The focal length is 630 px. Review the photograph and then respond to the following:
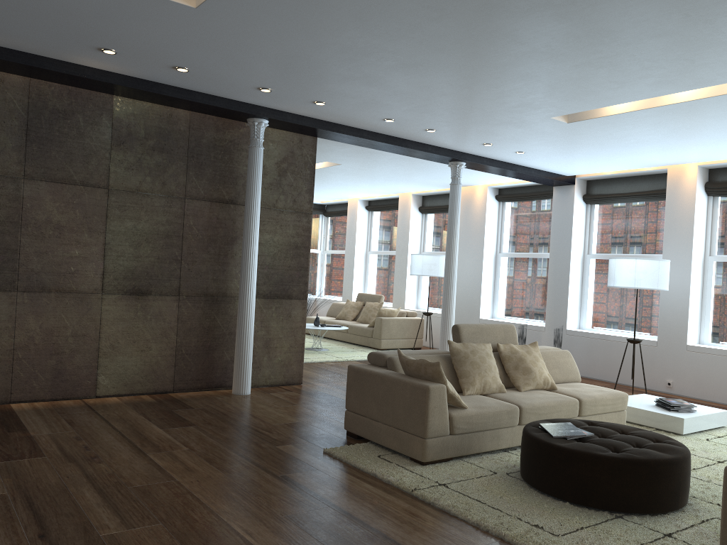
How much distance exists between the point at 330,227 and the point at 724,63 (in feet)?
38.6

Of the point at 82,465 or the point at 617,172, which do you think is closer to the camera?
the point at 82,465

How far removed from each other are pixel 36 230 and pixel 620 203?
7775 millimetres

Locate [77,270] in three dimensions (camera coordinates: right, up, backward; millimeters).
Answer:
(-2667, 17, -5876)

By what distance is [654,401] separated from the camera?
637 cm

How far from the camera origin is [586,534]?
3387 millimetres

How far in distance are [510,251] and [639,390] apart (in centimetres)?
347

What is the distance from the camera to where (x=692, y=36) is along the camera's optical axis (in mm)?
4047

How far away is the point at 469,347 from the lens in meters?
5.43

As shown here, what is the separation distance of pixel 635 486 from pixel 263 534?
2161mm

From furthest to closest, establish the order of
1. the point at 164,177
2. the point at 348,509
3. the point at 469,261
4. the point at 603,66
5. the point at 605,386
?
the point at 469,261, the point at 605,386, the point at 164,177, the point at 603,66, the point at 348,509

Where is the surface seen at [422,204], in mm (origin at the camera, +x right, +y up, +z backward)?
(1198, 1387, -12878)

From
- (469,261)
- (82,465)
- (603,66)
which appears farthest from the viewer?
(469,261)

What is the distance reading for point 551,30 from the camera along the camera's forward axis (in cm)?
408

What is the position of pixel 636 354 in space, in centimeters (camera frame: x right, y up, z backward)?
(377, -113, -870)

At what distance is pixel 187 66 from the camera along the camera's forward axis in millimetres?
5295

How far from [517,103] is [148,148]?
11.8 ft

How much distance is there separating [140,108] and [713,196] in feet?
23.5

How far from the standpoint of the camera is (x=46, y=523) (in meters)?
3.16

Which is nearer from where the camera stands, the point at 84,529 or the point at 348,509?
the point at 84,529

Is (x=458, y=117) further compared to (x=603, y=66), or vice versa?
(x=458, y=117)

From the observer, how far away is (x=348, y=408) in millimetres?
5153

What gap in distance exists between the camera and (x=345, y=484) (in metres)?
4.01
